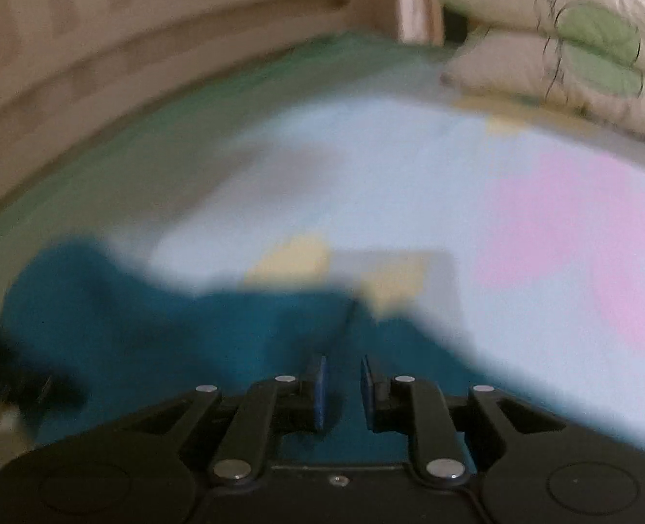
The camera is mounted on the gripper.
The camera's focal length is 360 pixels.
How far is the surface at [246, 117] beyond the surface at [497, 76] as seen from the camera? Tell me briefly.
Approximately 9.4 cm.
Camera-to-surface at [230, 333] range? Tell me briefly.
Looks like 22.6 cm.
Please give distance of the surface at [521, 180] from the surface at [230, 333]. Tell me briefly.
Approximately 32.4 cm.
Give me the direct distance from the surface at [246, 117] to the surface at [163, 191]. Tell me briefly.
I get 22.2 cm.
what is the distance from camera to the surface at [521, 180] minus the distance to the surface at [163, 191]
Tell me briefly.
I'd say -9.9 cm.
